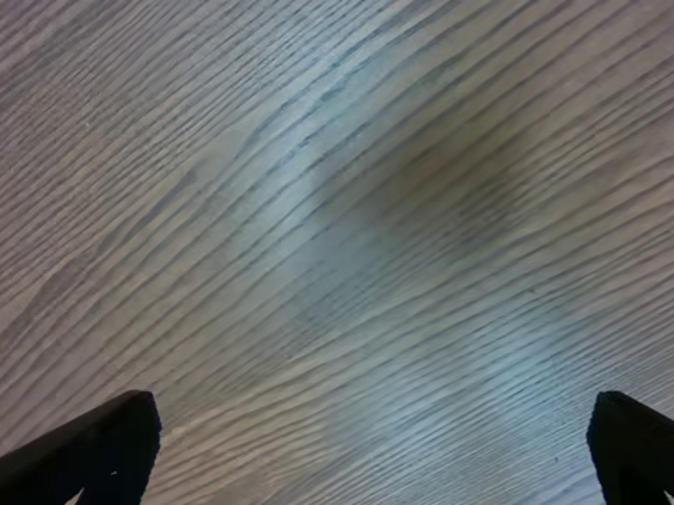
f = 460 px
the spot at pixel (152,341) depth (from camera):
11.0 in
farther from camera (the spot at pixel (96,439) vs the spot at pixel (629,340)):
the spot at pixel (629,340)
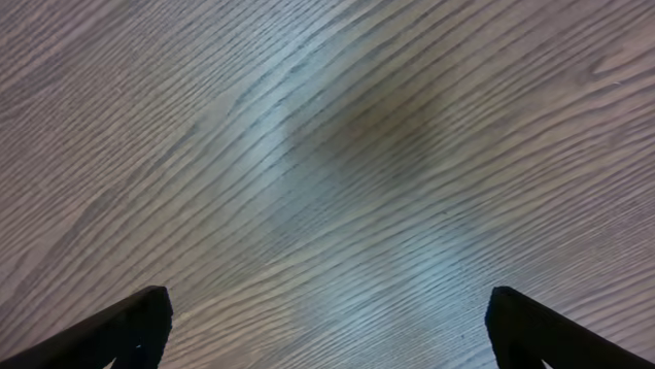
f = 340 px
the spot at pixel (586,19) depth (from camera):
8.3 in
farther from camera (the spot at pixel (490,256) vs the spot at pixel (115,56)):
the spot at pixel (490,256)
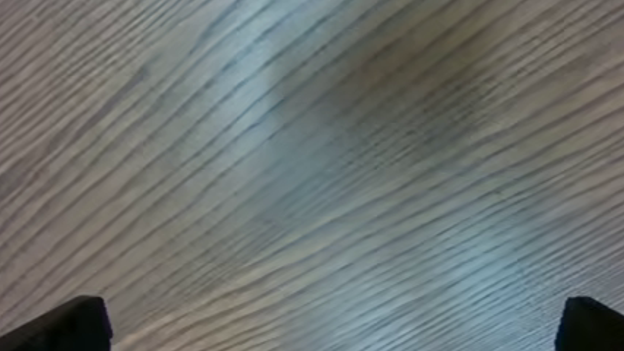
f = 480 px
the spot at pixel (466,116) depth (from camera):
9.3 in
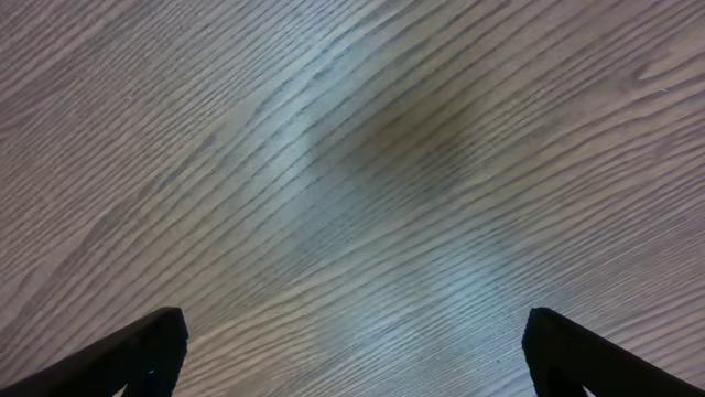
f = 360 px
the spot at pixel (225,35) depth (from camera):
8.8 in
